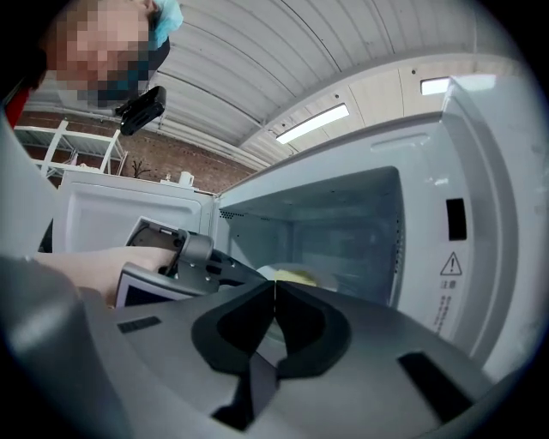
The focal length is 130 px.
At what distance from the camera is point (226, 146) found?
2036mm

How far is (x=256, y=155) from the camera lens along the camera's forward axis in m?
2.874

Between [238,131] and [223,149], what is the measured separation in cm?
45.1

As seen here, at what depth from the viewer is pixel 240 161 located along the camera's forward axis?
256.2cm

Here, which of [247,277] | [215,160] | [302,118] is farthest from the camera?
[215,160]

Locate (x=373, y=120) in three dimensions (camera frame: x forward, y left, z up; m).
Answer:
(1.425, -1.537, 1.523)

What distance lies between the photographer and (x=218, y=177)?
2.316m

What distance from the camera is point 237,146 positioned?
2.354 meters

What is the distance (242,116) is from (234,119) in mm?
163

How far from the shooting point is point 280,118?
1566 millimetres

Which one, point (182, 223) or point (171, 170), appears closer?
point (182, 223)

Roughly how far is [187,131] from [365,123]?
111.69 inches

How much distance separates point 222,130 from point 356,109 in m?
2.260

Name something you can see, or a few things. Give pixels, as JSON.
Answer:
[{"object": "plate", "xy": [268, 273]}]

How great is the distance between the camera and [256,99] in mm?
1414

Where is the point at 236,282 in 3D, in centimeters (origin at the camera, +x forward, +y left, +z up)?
(13.6, 4.3, -7.3)

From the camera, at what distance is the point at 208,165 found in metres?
2.168

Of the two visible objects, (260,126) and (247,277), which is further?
(260,126)
